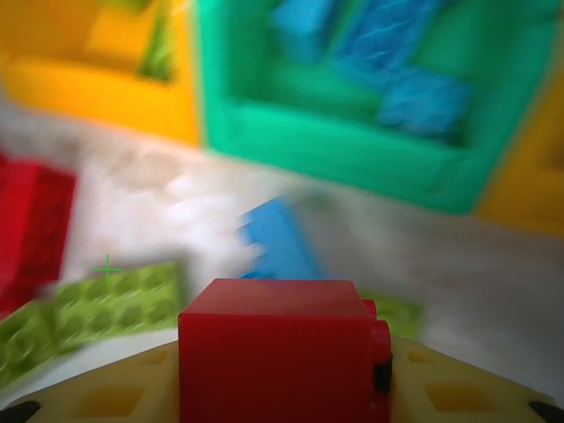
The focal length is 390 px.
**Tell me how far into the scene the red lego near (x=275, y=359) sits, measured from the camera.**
7.3 cm

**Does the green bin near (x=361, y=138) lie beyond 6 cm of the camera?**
Yep

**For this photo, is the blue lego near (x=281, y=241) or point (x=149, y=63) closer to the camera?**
The blue lego near (x=281, y=241)

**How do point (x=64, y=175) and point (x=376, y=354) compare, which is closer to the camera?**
Point (x=376, y=354)

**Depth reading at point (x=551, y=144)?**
12.9 cm

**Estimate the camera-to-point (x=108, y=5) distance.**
23.7 cm

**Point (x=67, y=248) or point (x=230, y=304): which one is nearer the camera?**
Point (x=230, y=304)

